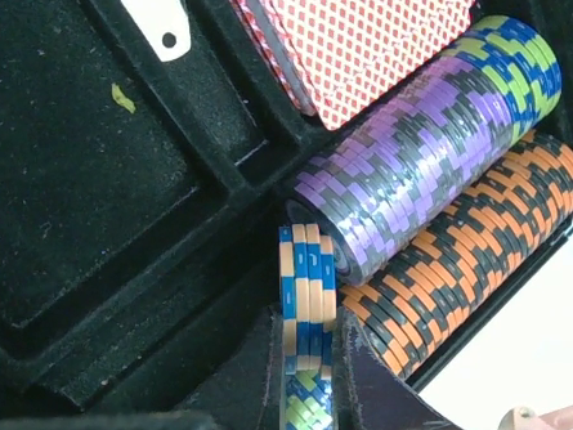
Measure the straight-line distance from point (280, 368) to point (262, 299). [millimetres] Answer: 84 mm
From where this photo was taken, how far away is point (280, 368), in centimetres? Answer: 10.1 cm
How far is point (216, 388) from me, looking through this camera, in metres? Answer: 0.090 m
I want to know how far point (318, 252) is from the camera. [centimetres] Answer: 14.1 cm
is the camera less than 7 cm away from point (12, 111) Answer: No
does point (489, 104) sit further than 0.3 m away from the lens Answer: No
